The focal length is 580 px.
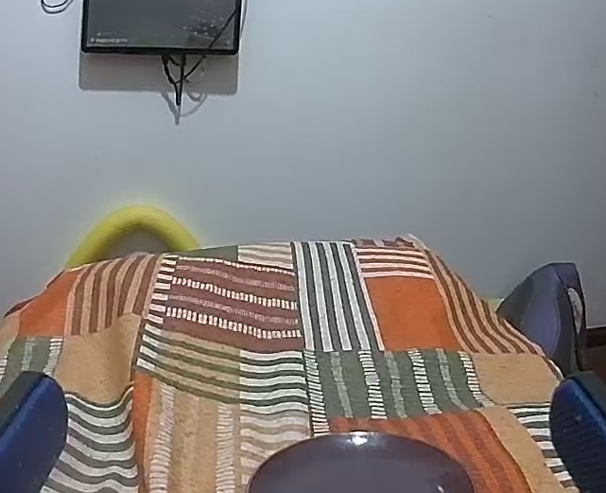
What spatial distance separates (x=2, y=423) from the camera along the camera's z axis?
92mm

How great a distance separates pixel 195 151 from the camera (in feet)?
4.894

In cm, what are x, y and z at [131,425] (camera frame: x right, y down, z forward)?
(-16.5, 17.4, 52.7)

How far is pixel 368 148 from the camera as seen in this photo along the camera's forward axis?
1.591m

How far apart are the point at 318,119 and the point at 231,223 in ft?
1.201

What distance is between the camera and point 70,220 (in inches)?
57.81

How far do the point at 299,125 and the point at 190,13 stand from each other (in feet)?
1.371

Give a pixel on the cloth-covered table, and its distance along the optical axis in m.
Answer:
(233, 347), 0.695 m

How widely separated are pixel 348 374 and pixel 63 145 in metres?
1.071

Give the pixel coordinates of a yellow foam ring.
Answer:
(130,222)

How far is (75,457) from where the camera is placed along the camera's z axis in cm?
49.4

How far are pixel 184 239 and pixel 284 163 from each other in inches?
13.21

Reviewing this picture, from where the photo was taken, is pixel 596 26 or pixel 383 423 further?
pixel 596 26

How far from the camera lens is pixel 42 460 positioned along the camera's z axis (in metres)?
0.101

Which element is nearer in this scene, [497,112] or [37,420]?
[37,420]

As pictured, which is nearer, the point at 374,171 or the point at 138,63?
the point at 138,63

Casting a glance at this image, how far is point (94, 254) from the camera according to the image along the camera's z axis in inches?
58.03

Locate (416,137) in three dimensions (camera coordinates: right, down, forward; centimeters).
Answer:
(32.3, -30.8, 161.3)

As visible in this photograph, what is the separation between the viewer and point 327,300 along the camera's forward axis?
82.2cm
